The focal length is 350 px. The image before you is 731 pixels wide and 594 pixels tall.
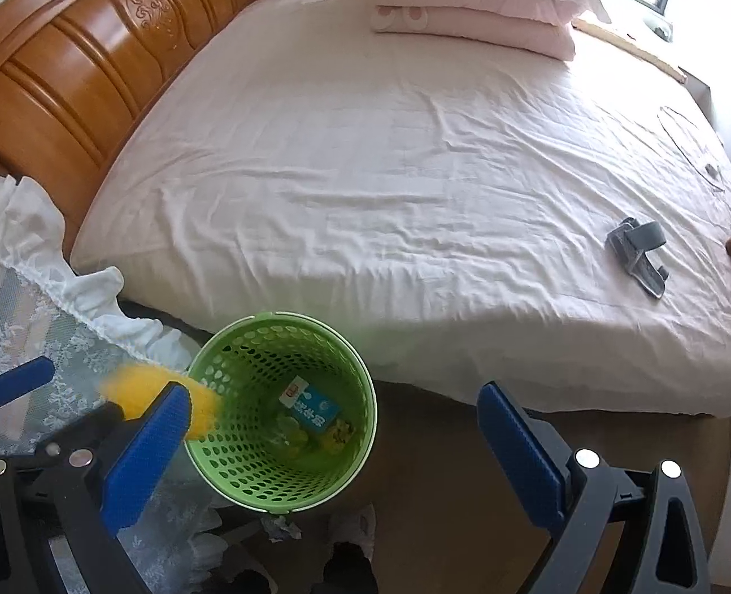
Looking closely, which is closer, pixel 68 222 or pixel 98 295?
pixel 98 295

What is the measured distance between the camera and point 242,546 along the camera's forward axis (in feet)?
2.472

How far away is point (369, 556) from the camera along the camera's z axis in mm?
737

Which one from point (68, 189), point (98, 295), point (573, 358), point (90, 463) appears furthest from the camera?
point (68, 189)

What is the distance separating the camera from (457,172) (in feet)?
1.935

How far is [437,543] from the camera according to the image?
76.5cm

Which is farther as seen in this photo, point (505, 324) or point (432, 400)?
point (432, 400)

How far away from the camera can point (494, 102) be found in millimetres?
674

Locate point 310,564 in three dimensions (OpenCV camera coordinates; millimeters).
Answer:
(-132, 750, 756)

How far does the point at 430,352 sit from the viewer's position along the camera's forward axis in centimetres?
50.9

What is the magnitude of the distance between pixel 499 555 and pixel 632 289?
77.9cm

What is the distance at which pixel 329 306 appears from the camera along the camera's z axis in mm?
504

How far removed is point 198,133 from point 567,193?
80.6cm

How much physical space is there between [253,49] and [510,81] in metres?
0.752

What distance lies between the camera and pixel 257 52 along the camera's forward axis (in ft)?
2.686

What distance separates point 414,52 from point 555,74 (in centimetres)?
41.4

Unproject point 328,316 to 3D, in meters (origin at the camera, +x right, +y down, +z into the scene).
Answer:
(-0.053, 0.029, 0.503)
